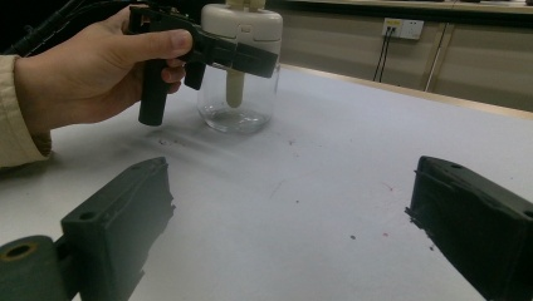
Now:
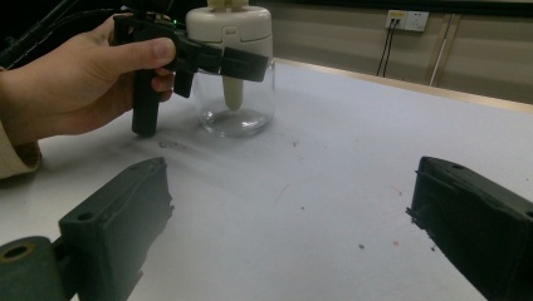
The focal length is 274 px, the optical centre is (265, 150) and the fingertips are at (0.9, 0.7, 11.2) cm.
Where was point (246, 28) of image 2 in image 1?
[260, 28]
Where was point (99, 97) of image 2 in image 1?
[115, 84]
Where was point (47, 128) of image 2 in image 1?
[64, 115]
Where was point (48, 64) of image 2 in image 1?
[65, 51]
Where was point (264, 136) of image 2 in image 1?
[262, 134]
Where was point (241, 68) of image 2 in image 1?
[253, 63]
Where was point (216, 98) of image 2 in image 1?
[218, 95]
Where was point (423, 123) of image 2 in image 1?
[415, 124]
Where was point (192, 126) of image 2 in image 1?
[196, 123]
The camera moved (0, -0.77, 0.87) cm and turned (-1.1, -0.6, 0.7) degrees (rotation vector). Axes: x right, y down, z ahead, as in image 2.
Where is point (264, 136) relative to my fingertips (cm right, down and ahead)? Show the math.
Match in image 1: (262, 134)
Lens distortion: small
Corrected for the turn = (262, 134) rotated by (1.1, 0.6, -0.7) degrees = (265, 129)
Shift in y = 129 − 136 = -7 px, too small to triangulate
Depth by eye ≈ 28.3 cm
Right of the camera = (x − centre x) × depth / focal length = (264 − 265) × 28.3 / 274 = -0.1 cm
Down from the camera = (y − centre y) × depth / focal length = (136 − 150) × 28.3 / 274 = -1.4 cm
Offset = (right, down, depth) − fingertips = (-0.1, -1.4, 28.3) − (0.9, 0.7, 11.2) = (-1.0, -2.1, 17.1) cm
Between the fingers? no
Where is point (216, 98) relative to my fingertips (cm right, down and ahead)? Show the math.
Match in image 1: (218, 95)
Lens distortion: small
Corrected for the turn = (218, 95) rotated by (1.1, 0.6, -0.7) degrees = (220, 90)
Shift in y = 90 − 98 = -8 px, too small to triangulate
Depth by eye ≈ 25.7 cm
Right of the camera = (x − centre x) × depth / focal length = (216 − 265) × 25.7 / 274 = -4.6 cm
Down from the camera = (y − centre y) × depth / focal length = (98 − 150) × 25.7 / 274 = -4.9 cm
Offset = (right, down, depth) − fingertips = (-4.6, -4.9, 25.7) − (0.9, 0.7, 11.2) = (-5.5, -5.6, 14.5) cm
Between the fingers? no
